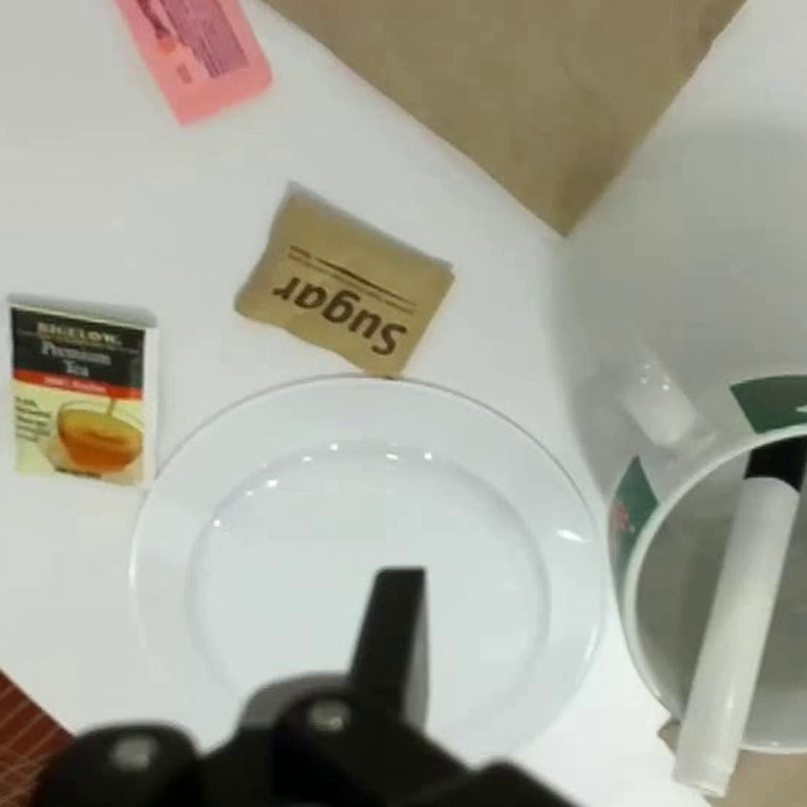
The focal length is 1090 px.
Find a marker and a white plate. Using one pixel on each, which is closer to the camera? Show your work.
Marker: at (739, 623), depth ≈ 33.9 cm
White plate: at (356, 491), depth ≈ 40.9 cm
Compare the depths: 33.9 < 40.9
Answer: marker
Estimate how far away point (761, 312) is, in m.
0.39
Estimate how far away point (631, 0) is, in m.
0.34
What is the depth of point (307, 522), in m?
0.41
